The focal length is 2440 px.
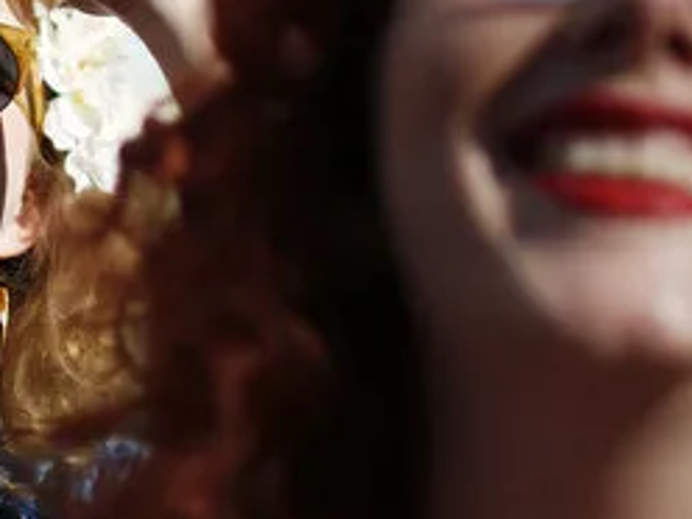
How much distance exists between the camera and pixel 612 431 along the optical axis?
1.35 metres

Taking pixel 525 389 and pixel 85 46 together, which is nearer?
pixel 525 389

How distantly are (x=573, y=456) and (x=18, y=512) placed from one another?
1.11m

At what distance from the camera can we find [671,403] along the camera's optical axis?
4.38 ft

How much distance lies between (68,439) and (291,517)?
0.62 ft

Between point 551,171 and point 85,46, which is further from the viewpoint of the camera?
point 85,46

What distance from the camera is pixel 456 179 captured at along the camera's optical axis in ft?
4.45

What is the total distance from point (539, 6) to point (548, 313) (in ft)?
0.56

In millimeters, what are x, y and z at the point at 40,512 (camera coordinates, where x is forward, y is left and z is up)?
(2063, 258, -213)

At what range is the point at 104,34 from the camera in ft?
8.11

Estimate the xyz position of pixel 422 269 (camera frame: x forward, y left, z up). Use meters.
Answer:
(1.39, -0.04, -0.01)

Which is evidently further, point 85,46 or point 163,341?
point 85,46

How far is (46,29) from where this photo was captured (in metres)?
2.44

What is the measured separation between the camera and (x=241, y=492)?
1.46 metres

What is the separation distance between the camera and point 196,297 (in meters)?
1.49

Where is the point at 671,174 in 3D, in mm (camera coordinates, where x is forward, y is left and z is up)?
(1329, -176, 46)

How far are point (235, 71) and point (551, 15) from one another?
0.81ft

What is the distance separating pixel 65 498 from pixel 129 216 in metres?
0.19

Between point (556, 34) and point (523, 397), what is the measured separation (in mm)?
202

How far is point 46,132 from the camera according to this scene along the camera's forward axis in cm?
245

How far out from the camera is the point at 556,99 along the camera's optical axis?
134cm
